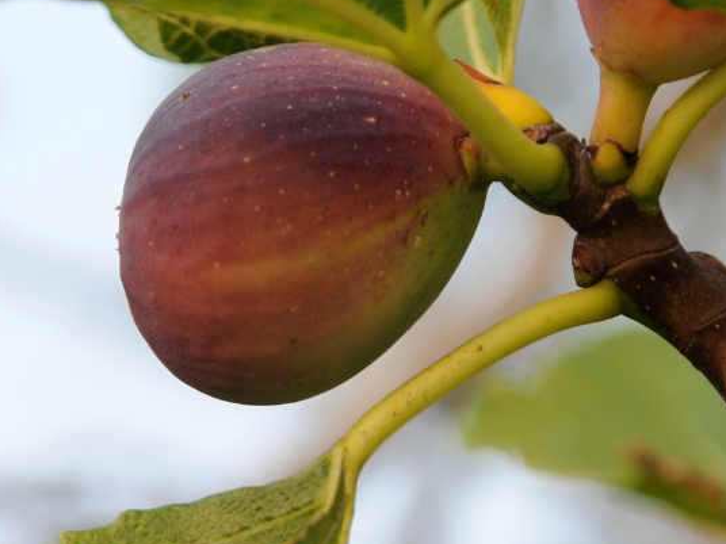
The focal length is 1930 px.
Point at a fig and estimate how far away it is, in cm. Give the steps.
Position in the image: (291, 219)
Opposite edges: (159, 357), (419, 84)
Size in the image = sqrt((419 - 159)**2 + (357 - 84)**2) = 377 px
Real size ~ 4.7 cm
Depth = focal length * real size / size in the image = 1930 * 4.7 / 377 = 24.1 cm
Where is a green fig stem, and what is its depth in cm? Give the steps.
Position in the image: (477, 363)
Opposite edges: (339, 444), (612, 284)
Size in the image = sqrt((612 - 339)**2 + (444 - 284)**2) = 316 px
Real size ~ 3.9 cm
Depth = focal length * real size / size in the image = 1930 * 3.9 / 316 = 23.8 cm
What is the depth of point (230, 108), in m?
0.24
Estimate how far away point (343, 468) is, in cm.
24.2
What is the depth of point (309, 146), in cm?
23.6
